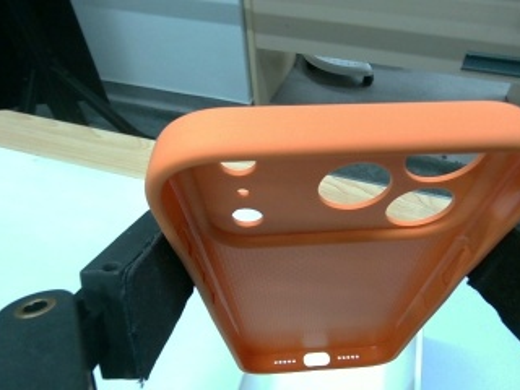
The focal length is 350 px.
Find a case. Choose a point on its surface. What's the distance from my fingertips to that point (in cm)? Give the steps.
Where the fingertips would meet: at (329, 215), depth ≈ 11.2 cm
Case: at (346, 129), depth ≈ 5.5 cm
Ahead = object depth - fingertip depth = 5.5 - 11.2 = -5.7 cm
Right of the fingertips ≈ -0.2 cm
Down from the fingertips ≈ -1.7 cm
Distance = sqrt(ahead^2 + right^2 + down^2) = sqrt((-5.7)^2 + (-0.2)^2 + (-1.7)^2) = 6.0 cm
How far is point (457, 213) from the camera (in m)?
0.079
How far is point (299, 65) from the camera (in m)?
1.954
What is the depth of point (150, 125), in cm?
157.4
